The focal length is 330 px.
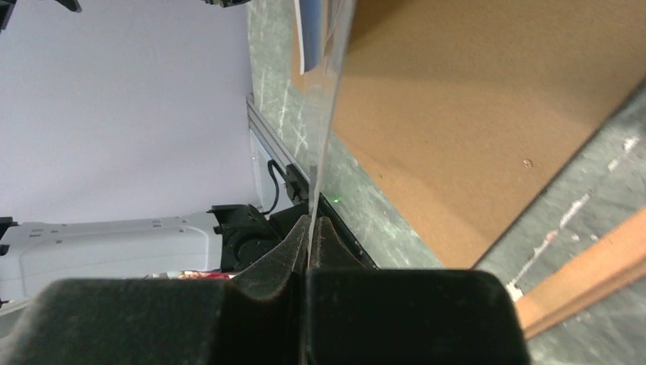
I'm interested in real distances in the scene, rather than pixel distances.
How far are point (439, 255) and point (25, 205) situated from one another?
0.673 m

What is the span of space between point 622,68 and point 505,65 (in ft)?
0.164

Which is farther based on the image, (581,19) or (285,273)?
(581,19)

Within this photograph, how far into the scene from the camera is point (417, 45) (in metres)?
0.221

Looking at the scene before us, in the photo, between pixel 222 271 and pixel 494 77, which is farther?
pixel 222 271

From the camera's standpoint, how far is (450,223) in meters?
0.249

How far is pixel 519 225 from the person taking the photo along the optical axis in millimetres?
199

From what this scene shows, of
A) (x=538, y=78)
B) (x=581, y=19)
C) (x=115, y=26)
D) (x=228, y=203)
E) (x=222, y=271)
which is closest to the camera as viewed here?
(x=581, y=19)

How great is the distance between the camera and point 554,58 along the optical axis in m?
0.153

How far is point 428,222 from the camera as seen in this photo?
26.9cm

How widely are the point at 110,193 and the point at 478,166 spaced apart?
0.652 m

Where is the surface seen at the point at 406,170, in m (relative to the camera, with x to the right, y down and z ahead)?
(0.064, -0.009, 0.273)

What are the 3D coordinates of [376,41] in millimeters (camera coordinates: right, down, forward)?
(37, -109, 256)

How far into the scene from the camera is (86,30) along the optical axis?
1.459ft

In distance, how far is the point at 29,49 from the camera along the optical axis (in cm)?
42.9

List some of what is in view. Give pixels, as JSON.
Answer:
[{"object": "sheet", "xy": [324, 114]}]

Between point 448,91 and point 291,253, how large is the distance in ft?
0.538

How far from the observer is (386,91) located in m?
0.264
